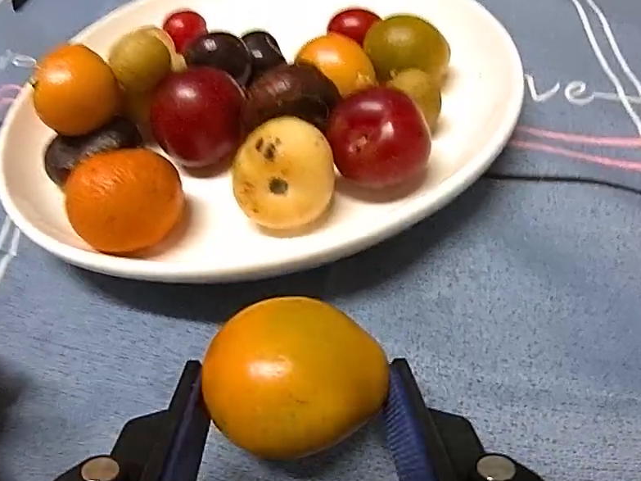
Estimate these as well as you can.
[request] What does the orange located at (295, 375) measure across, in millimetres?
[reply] 37 mm
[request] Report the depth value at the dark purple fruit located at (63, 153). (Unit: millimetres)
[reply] 204 mm
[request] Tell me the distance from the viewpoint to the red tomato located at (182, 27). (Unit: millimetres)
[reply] 272 mm
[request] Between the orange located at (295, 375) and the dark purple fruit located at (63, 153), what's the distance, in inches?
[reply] 6.4 in
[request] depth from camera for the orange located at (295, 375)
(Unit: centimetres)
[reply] 9.8 cm
